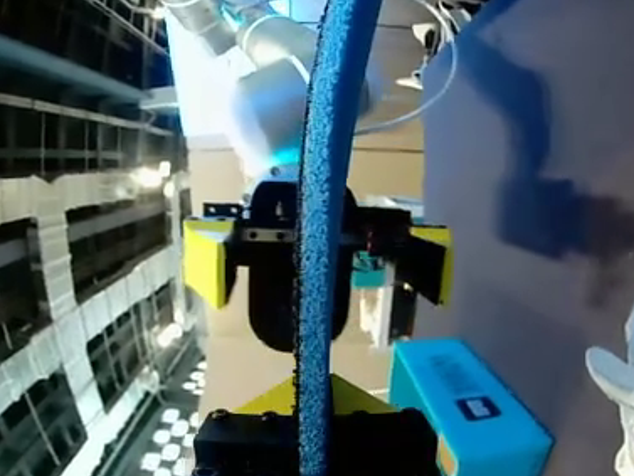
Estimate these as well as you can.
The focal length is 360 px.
the spot at <280, 96>/the insole at <325, 249> closer to camera:
the insole at <325, 249>
distant one of the spot at <110, 142>, the spot at <165, 152>:
the spot at <165, 152>
sensor-to-spot at <451, 19> distance:
1.21 m
range to the spot at <73, 130>:
5.07 m
